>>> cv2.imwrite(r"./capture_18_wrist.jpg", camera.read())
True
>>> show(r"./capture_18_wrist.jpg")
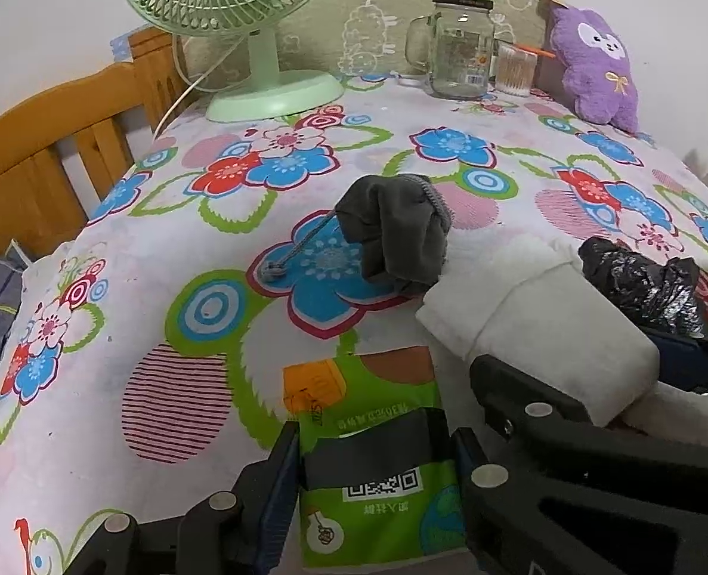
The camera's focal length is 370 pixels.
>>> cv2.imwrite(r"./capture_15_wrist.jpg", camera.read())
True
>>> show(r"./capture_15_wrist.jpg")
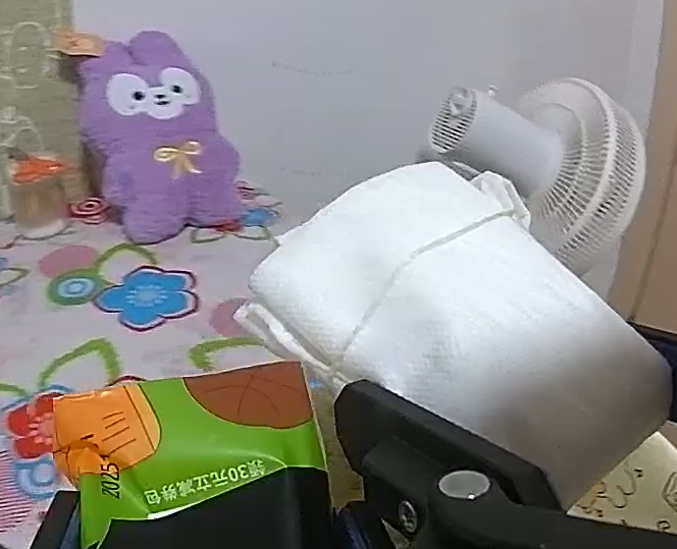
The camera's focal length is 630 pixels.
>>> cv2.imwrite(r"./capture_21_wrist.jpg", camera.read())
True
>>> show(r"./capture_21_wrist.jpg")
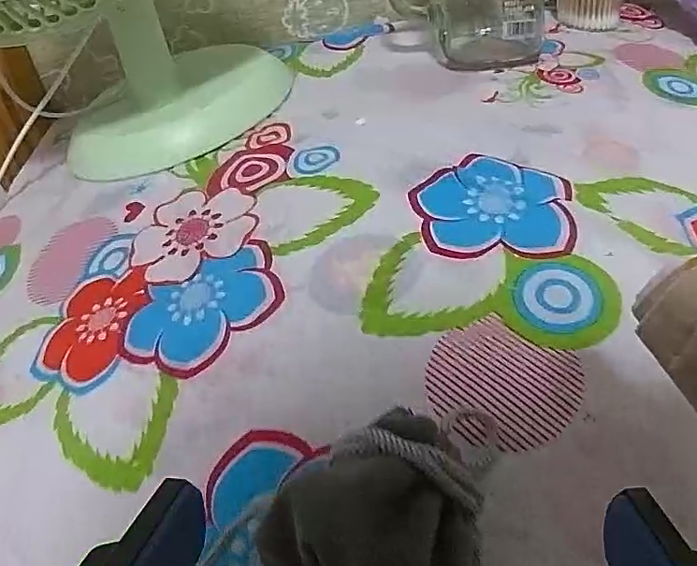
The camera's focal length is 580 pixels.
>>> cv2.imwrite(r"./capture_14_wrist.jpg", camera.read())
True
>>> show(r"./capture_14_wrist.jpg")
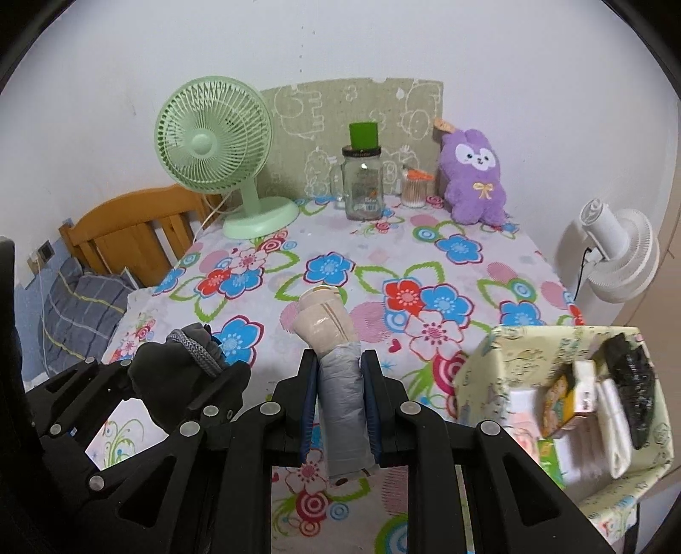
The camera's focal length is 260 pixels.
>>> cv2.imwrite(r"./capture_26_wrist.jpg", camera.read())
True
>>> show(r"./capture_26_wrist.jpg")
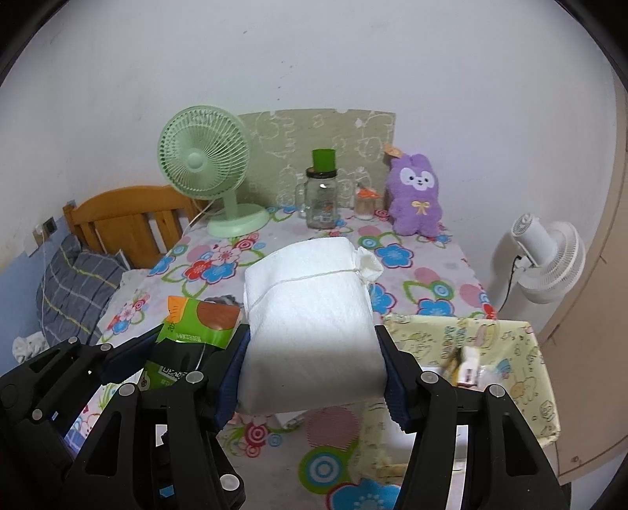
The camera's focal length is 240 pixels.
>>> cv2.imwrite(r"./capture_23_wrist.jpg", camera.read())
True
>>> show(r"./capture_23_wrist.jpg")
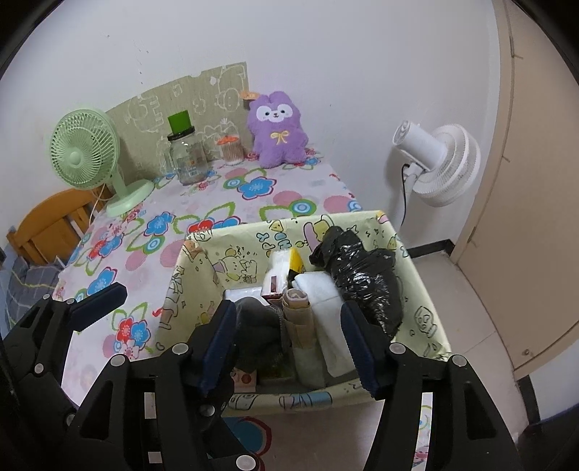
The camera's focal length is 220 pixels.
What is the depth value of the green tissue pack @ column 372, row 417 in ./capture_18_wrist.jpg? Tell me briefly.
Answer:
Approximately 10.6 cm.
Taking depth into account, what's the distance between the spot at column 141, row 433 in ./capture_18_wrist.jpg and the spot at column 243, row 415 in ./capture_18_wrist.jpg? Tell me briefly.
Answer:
Around 4.8 cm, point to point.
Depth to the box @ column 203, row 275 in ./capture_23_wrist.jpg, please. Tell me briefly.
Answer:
The box @ column 203, row 275 in ./capture_23_wrist.jpg sits about 21.0 cm away.
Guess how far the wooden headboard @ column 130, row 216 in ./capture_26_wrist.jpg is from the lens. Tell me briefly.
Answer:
That's 73.1 cm.
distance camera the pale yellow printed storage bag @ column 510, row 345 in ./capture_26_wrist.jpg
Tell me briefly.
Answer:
Somewhere near 21.4 cm.
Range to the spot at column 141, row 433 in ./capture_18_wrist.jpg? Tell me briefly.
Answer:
The camera is 12.8 cm from the spot at column 141, row 433 in ./capture_18_wrist.jpg.
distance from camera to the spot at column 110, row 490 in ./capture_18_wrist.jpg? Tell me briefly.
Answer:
The camera is 11.0 cm from the spot at column 110, row 490 in ./capture_18_wrist.jpg.
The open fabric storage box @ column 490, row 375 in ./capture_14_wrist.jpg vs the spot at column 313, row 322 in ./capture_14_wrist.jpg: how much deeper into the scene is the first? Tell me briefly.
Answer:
Depth difference is 2.3 cm.
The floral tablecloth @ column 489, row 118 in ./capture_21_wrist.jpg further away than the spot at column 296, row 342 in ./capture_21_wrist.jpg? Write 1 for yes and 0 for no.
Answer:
1
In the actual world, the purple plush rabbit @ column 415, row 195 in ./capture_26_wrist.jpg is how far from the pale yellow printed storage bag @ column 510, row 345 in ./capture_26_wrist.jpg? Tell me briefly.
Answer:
Around 40.0 cm.
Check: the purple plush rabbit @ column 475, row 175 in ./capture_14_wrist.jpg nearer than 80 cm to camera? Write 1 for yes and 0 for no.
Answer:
1
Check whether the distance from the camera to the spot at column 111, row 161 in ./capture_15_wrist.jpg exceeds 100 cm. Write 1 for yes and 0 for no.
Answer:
0
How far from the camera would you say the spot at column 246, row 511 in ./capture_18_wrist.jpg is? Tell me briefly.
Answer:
Estimated at 6.9 cm.
